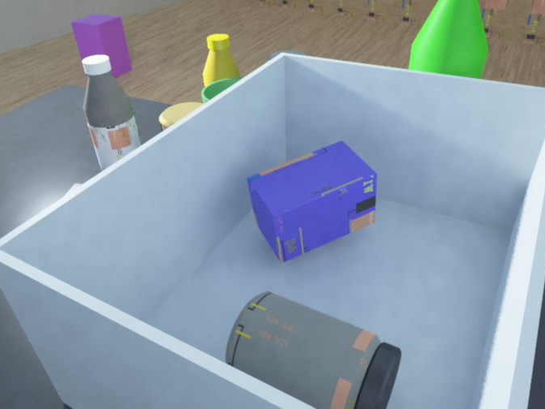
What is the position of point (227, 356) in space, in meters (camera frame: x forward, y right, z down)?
(0.351, -0.034, 0.116)

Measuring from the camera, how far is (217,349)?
0.42 metres

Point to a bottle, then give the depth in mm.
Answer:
(108,113), 542 mm

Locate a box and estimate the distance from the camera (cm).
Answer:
[313, 200], 44.9 cm

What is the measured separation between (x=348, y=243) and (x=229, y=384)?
340 millimetres

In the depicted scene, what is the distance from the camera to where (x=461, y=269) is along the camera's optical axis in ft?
1.61

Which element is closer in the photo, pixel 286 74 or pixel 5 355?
pixel 5 355

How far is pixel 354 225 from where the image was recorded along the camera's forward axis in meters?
0.50

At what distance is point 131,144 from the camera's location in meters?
0.58

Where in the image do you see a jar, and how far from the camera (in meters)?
[312, 355], 0.325 meters

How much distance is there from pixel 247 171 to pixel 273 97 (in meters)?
0.10

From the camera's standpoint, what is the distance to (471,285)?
472 millimetres

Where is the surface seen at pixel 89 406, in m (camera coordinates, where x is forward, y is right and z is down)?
(0.347, -0.140, 0.155)

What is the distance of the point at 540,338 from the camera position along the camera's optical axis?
0.42m

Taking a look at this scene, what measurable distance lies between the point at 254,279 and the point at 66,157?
412 mm

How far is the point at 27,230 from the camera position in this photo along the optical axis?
0.30 m

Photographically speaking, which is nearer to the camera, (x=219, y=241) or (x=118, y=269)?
(x=118, y=269)

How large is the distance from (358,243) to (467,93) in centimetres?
19.3

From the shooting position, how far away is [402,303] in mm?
455

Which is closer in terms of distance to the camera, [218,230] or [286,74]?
[218,230]
